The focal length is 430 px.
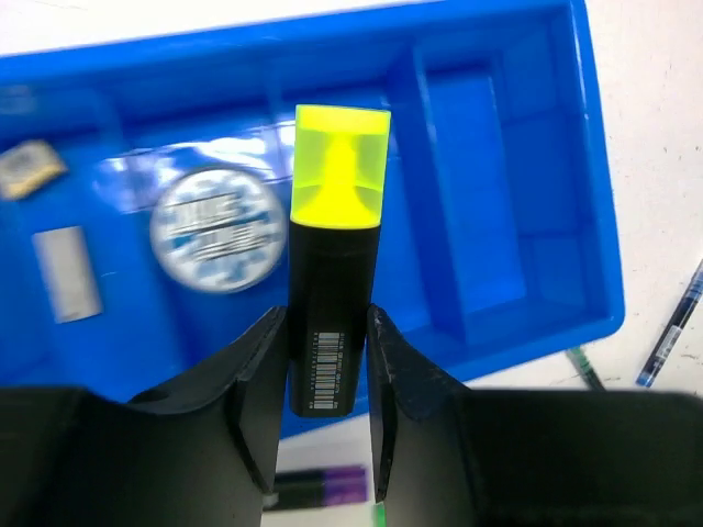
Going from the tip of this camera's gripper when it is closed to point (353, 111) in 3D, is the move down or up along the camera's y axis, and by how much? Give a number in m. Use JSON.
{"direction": "up", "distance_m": 0.057}

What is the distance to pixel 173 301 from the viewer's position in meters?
0.28

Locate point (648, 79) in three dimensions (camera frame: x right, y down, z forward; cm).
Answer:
(24.3, -15.0, 34.0)

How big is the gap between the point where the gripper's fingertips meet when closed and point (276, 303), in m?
0.14

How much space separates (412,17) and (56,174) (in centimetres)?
21.3

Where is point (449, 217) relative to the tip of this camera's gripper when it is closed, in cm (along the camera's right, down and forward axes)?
(6.8, -4.6, 10.3)

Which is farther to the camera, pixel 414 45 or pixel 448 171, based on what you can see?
pixel 448 171

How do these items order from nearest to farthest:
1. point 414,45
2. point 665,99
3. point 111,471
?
1. point 111,471
2. point 414,45
3. point 665,99

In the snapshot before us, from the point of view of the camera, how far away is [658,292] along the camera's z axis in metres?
0.36

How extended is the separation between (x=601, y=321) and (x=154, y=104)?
11.31 inches

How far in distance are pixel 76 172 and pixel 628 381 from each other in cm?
44.7

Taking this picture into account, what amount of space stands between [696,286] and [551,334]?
21.8 centimetres

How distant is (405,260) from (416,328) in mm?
50

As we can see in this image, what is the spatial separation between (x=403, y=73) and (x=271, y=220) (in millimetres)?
125

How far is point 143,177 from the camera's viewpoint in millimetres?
264

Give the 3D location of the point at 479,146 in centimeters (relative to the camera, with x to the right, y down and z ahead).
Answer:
(9.9, -8.8, 31.1)

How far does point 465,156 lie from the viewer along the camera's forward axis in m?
0.31

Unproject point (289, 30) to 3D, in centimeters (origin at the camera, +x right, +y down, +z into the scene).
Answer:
(-2.5, -11.0, 19.7)

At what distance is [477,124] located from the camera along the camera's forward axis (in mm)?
309

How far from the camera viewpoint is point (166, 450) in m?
0.05

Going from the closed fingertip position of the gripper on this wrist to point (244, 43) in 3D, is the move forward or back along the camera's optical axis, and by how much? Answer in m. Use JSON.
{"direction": "forward", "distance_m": 0.044}

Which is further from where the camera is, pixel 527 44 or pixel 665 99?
pixel 665 99

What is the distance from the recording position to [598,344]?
35.5 cm

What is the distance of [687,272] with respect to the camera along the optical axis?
36.7 cm

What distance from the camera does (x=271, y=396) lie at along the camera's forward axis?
10.2 centimetres

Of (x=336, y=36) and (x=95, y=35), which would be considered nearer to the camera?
(x=336, y=36)

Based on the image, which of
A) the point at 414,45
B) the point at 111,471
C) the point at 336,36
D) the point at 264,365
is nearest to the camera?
the point at 111,471
